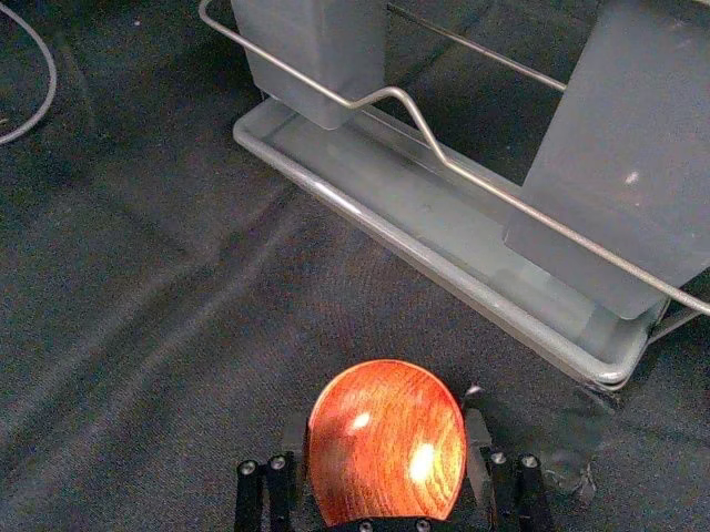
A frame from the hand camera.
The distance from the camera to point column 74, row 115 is 0.282 meters.
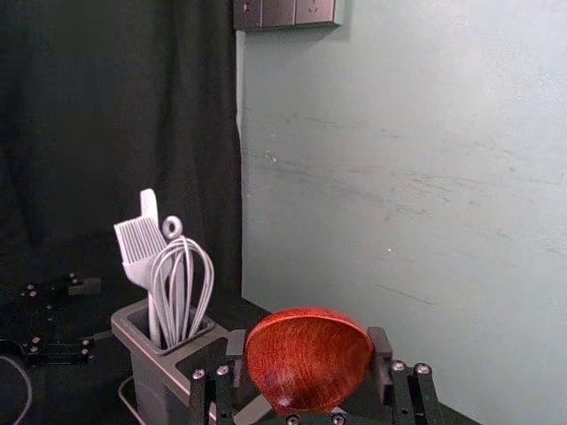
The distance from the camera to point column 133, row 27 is 0.717 meters.
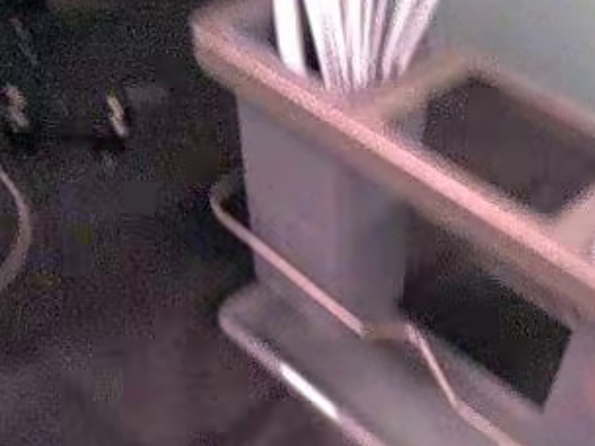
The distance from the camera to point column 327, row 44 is 0.265 meters.
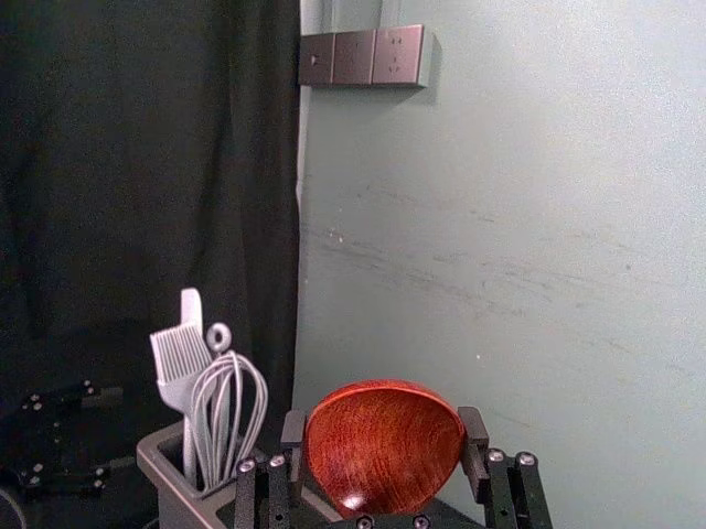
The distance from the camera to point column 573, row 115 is 0.601 meters.
